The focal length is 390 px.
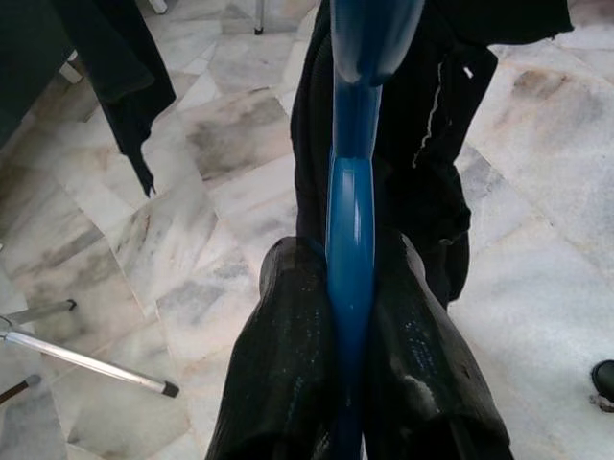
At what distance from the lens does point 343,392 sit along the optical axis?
0.066 metres

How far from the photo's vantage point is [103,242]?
1096 millimetres

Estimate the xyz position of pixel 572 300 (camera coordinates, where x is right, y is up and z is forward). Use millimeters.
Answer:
(475, -131, 695)

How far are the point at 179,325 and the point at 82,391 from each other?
28.5 centimetres

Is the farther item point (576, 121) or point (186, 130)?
point (186, 130)

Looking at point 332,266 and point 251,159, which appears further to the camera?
point 251,159

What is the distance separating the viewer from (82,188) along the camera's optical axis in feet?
4.030

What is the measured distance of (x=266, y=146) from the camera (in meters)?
1.047

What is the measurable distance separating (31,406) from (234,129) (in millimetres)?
873

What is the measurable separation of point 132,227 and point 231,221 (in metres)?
0.316

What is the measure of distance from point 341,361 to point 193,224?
3.282 ft

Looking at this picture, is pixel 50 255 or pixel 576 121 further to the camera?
pixel 50 255

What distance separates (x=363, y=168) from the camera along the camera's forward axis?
76mm

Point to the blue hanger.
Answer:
[352, 249]

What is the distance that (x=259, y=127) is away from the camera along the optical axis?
1.084 m

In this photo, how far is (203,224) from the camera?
39.61 inches

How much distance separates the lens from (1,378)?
101.4cm

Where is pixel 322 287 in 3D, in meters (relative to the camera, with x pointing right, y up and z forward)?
(0.002, -0.011, 0.072)
